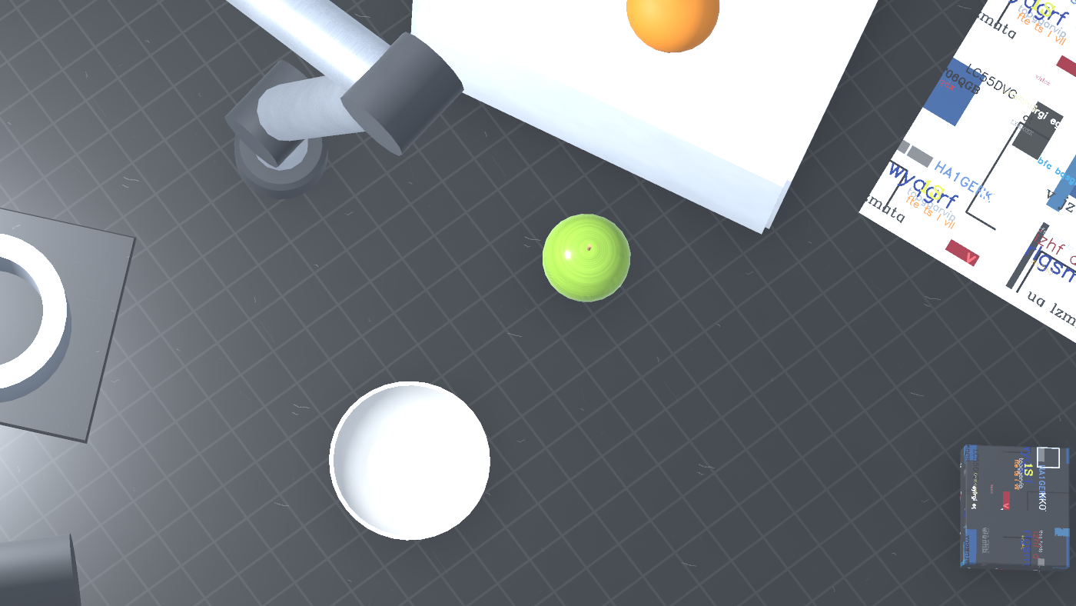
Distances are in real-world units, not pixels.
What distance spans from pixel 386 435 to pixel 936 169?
0.463 metres

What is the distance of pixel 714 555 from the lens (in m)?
2.867

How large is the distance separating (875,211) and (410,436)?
0.390 metres

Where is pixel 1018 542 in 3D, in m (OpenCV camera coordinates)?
(0.353, 0.176, 2.851)

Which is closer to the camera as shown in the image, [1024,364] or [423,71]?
[423,71]

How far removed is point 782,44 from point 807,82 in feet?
0.107

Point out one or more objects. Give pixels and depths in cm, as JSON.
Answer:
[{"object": "bowl", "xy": [410, 461], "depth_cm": 286.7}]

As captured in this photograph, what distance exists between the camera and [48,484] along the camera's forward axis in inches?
112.39

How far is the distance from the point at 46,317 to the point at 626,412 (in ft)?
1.647

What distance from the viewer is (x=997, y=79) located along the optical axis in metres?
2.952

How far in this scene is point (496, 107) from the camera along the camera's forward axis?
2.926 metres

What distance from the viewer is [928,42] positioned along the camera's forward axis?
295.6 centimetres

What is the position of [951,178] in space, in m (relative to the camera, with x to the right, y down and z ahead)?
(0.312, -0.094, 2.934)

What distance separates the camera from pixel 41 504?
112.26 inches

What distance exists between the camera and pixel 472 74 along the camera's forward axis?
2.869 metres

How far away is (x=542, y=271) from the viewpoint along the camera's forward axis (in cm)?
290.5

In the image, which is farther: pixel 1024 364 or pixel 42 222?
pixel 1024 364

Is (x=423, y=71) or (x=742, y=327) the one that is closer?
(x=423, y=71)
